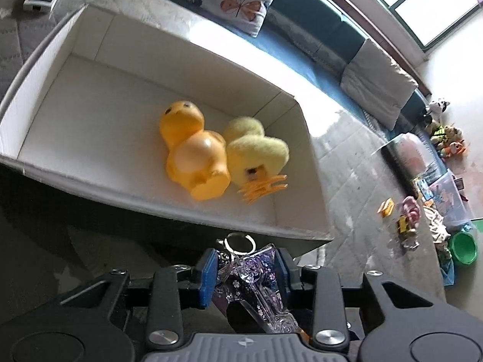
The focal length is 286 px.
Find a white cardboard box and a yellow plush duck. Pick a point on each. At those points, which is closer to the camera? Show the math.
White cardboard box: at (35, 70), depth ~ 14.5 cm
Yellow plush duck: at (257, 155), depth ~ 26.4 cm
Comparison: 14.5 < 26.4
Answer: white cardboard box
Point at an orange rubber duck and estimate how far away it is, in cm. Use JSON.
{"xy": [191, 151], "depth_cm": 22.7}
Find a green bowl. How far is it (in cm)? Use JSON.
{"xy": [464, 247], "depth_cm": 153.5}
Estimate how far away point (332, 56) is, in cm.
174.7
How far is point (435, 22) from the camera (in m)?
2.12
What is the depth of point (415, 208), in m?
0.57
